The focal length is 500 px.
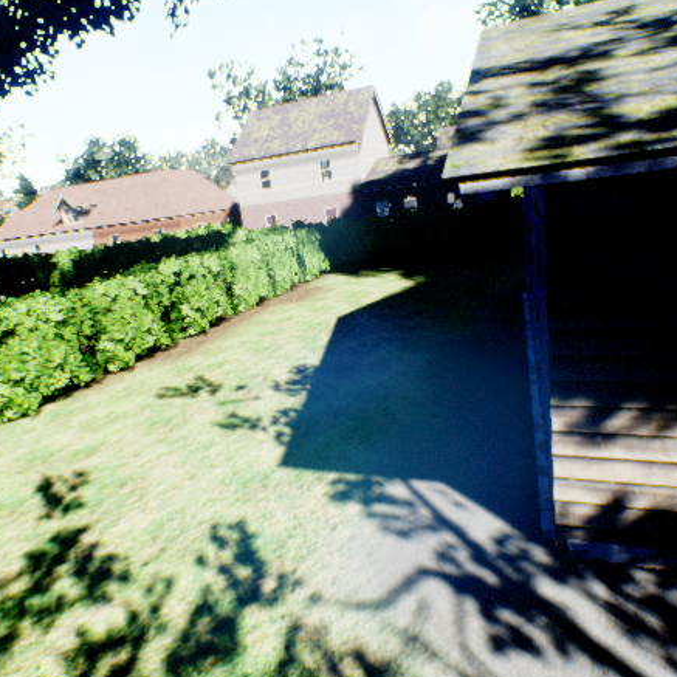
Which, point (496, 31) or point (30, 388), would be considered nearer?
point (496, 31)

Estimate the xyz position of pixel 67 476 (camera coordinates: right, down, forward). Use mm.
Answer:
(-4085, 2044, 7401)

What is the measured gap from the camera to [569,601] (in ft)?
14.6

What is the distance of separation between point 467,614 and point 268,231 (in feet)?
70.0

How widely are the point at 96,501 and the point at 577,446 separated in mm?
5877

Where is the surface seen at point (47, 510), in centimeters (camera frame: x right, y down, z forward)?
(-389, 227, 659)

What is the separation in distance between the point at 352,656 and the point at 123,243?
30365 millimetres

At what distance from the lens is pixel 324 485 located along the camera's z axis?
6461mm

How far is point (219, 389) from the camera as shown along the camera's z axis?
1013cm

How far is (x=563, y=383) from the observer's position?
14.6 ft

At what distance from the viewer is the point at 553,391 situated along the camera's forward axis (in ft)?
14.7

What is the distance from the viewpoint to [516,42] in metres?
6.33

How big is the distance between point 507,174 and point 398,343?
886 centimetres

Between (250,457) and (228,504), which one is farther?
(250,457)

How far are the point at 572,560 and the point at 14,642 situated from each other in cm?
518

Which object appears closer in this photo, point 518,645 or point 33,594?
point 518,645

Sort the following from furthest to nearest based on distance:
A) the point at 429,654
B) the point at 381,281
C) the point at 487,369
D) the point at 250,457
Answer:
the point at 381,281, the point at 487,369, the point at 250,457, the point at 429,654

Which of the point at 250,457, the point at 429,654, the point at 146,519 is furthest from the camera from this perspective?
the point at 250,457

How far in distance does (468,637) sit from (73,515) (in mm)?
4979

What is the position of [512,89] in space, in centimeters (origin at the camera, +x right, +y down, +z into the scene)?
(153, -223, 433)

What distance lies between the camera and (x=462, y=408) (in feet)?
26.6

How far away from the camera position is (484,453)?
6.79m

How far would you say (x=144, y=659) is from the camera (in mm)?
4304
